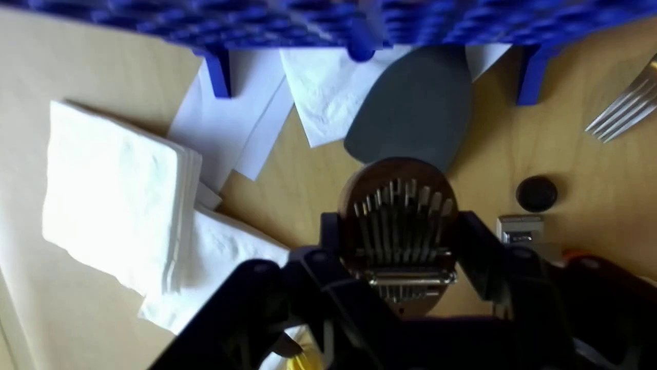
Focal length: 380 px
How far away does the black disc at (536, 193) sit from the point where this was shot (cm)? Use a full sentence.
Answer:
In this image, the depth of the black disc at (536, 193) is roughly 32.2 cm.
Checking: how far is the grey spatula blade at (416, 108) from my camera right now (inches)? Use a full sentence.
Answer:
Looking through the camera, the grey spatula blade at (416, 108) is about 11.8 in away.
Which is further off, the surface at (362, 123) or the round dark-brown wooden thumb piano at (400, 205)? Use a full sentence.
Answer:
Of the surface at (362, 123) and the round dark-brown wooden thumb piano at (400, 205), the one with the larger depth is the surface at (362, 123).
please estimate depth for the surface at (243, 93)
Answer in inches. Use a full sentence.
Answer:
The range from the camera to the surface at (243, 93) is 13.5 in.
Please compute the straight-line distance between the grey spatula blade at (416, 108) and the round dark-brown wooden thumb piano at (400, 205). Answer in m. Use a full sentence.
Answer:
From the grey spatula blade at (416, 108) to the round dark-brown wooden thumb piano at (400, 205) it is 0.166 m.
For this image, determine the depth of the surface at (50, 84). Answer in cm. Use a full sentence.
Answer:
The surface at (50, 84) lies at roughly 38.6 cm from the camera.
